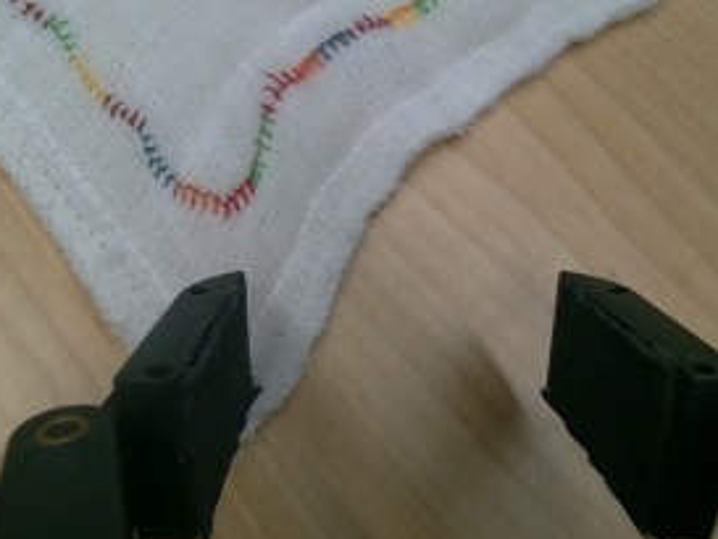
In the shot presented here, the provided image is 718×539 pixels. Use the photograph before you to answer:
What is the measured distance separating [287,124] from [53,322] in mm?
63

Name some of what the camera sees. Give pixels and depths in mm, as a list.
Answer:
- cloth (230, 77): 129 mm

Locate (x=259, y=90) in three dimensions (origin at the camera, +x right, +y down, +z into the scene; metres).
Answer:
(-0.023, -0.041, 0.129)

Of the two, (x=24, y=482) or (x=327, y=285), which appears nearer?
(x=24, y=482)

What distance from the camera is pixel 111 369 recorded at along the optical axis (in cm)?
10.5

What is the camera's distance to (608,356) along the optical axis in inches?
3.11

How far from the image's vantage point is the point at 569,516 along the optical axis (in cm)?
10.9

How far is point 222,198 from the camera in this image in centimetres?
12.0

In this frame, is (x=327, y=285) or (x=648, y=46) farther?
(x=648, y=46)

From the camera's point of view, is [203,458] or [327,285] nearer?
[203,458]

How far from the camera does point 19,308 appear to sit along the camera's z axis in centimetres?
10.6

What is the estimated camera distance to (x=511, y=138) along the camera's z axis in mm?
136

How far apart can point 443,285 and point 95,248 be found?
7.1cm

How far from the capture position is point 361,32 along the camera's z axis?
13.9cm

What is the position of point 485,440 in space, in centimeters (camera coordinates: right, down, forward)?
(2.5, 3.3, 11.2)

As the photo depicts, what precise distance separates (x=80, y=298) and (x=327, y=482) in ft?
0.192

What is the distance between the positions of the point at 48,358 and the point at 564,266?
0.349 ft

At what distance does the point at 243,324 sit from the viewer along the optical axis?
0.087m
